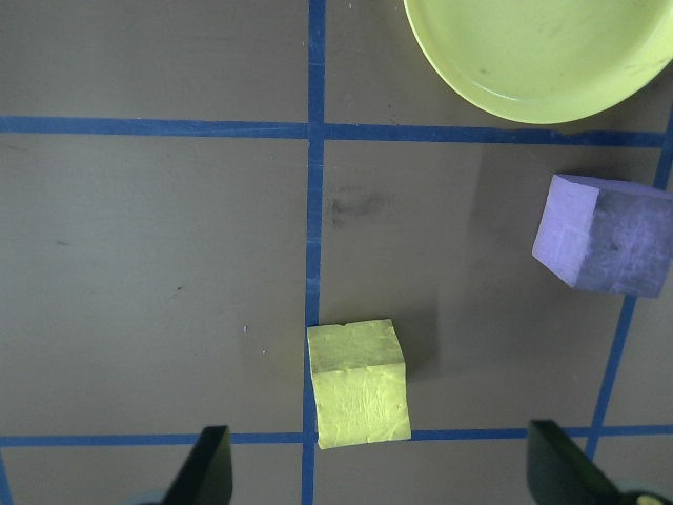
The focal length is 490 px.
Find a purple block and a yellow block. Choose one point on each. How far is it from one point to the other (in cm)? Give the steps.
Purple block: pixel (602, 247), depth ≈ 28.1 cm
Yellow block: pixel (358, 384), depth ≈ 30.3 cm
Difference in the image plane ≈ 16.4 cm
Depth difference = 30.3 - 28.1 = 2.2 cm
Total distance = sqrt(difference in the image plane^2 + depth difference^2) = sqrt(16.4^2 + 2.2^2) = 16.5 cm
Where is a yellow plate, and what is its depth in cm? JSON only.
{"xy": [547, 54], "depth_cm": 29.6}
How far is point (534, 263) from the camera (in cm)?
34.8
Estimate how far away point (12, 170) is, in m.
0.303
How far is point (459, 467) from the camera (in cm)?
41.0
